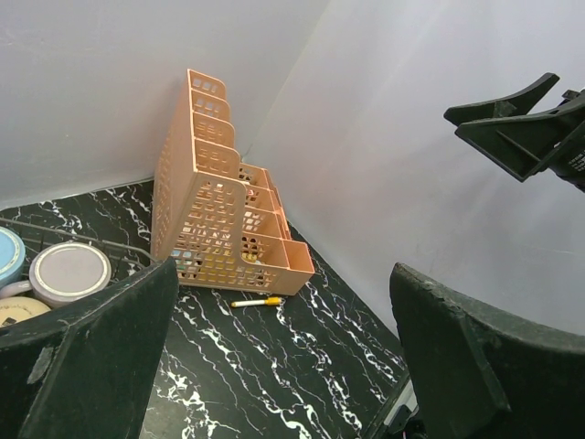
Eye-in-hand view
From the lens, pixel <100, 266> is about 0.529 m away.
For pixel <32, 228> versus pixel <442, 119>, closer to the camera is pixel <32, 228>.
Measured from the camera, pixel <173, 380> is 0.562 m away.
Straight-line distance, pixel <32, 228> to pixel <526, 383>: 0.747 m.
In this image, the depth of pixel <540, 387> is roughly 0.060 m.
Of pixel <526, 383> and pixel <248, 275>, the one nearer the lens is pixel <526, 383>.
